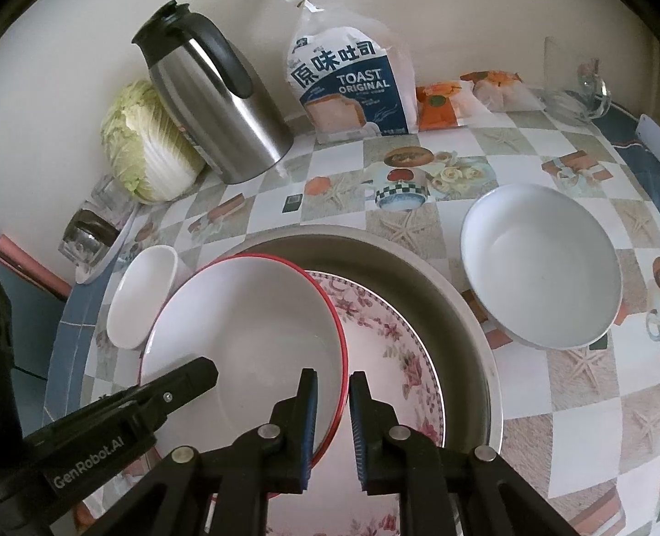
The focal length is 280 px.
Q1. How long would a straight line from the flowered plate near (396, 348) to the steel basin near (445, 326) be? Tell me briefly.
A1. approx 2.9 cm

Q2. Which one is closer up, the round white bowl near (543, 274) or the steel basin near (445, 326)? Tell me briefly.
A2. The steel basin sits closer.

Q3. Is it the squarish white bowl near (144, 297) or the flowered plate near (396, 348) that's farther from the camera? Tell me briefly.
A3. the squarish white bowl

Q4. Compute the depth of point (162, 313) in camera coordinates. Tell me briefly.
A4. That's 14.2 cm.

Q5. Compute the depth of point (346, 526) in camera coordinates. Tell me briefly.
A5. Maybe 10.3 cm.

